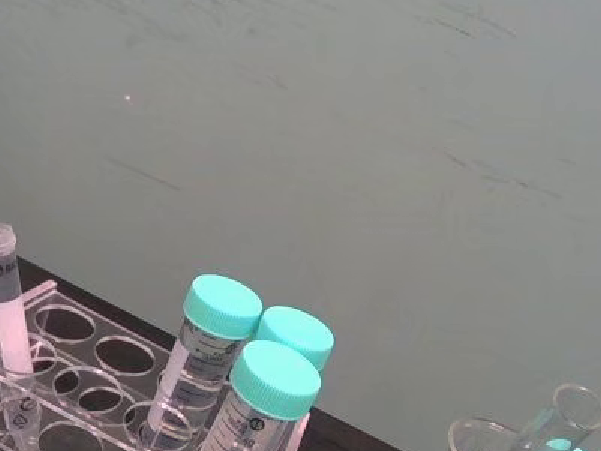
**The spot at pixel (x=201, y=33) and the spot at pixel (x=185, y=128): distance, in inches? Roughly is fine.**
Straight line: 5 inches.

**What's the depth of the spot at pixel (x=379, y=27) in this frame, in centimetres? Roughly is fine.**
Somewhere near 68 centimetres.

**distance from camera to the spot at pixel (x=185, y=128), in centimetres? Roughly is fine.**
Depth: 76 centimetres.

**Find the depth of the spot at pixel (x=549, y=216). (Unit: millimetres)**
Its depth is about 696 millimetres.

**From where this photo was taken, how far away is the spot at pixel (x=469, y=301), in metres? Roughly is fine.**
It's about 0.74 metres away.

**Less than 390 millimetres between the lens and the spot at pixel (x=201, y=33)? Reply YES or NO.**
NO

